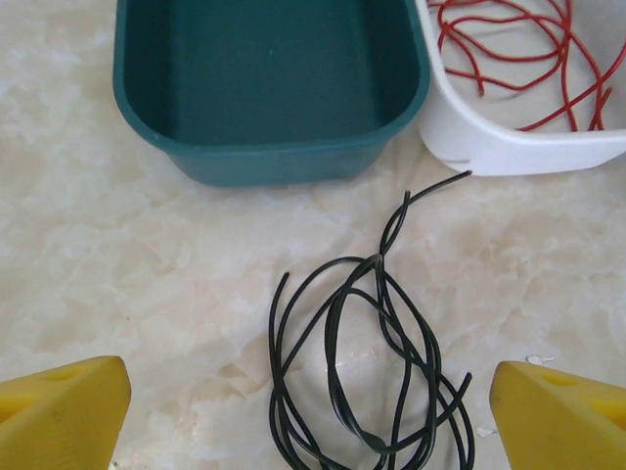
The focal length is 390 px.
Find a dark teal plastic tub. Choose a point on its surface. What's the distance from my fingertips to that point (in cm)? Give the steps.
Where the fingertips would meet: at (309, 378), depth ≈ 9.4 cm
Dark teal plastic tub: at (257, 92), depth ≈ 26.8 cm
Ahead = object depth − fingertip depth = 26.8 − 9.4 = 17.4 cm
Right of the fingertips ≈ -3.5 cm
Down from the fingertips ≈ -13.6 cm
Distance = √(ahead² + right² + down²) = √(17.4² + (-3.5)² + (-13.6)²) = 22.4 cm
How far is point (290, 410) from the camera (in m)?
0.206
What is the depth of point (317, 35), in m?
0.286
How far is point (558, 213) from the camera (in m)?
0.251
